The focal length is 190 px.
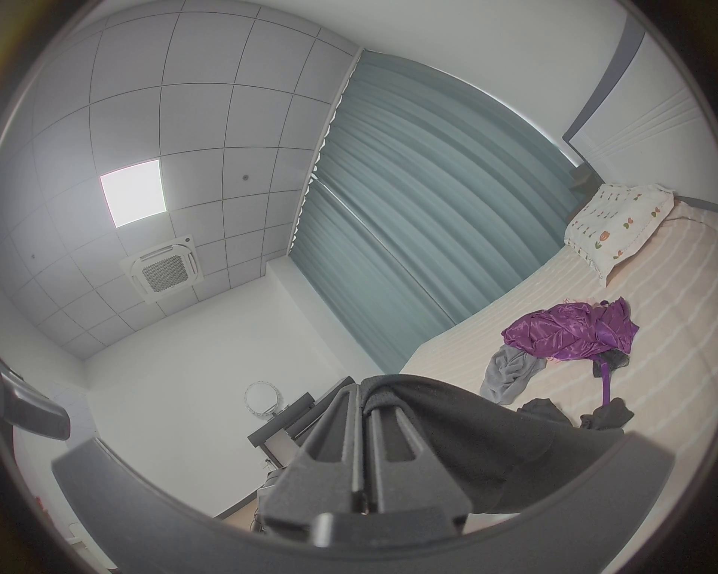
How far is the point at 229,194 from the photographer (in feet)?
5.918

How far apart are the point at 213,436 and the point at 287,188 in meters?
3.546

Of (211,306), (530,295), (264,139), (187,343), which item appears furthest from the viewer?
(211,306)

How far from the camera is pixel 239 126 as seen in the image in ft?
4.252

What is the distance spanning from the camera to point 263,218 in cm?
246.8

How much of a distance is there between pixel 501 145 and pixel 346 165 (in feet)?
5.133

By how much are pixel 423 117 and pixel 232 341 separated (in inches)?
145.50

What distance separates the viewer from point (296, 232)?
3.130 m

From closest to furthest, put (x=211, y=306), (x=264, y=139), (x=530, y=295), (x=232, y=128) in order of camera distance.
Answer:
1. (x=530, y=295)
2. (x=232, y=128)
3. (x=264, y=139)
4. (x=211, y=306)

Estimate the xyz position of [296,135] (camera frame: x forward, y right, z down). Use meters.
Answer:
(1.774, -0.698, -1.709)

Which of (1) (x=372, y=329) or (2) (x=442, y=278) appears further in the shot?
(1) (x=372, y=329)

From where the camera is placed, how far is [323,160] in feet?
7.111

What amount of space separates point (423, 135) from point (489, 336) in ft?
5.409

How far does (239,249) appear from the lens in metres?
2.580

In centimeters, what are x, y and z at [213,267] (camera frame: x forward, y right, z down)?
(243.2, -213.0, -28.8)

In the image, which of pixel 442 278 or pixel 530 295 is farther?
pixel 442 278

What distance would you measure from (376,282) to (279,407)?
2.259 m

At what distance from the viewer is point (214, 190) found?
5.349 feet

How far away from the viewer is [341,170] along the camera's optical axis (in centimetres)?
205.9

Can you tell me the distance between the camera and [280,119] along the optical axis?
150.4 cm

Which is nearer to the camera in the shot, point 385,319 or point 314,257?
point 385,319

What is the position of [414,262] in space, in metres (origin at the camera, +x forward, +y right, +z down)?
(1.926, 0.575, -0.257)

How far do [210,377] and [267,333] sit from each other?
1.134 meters
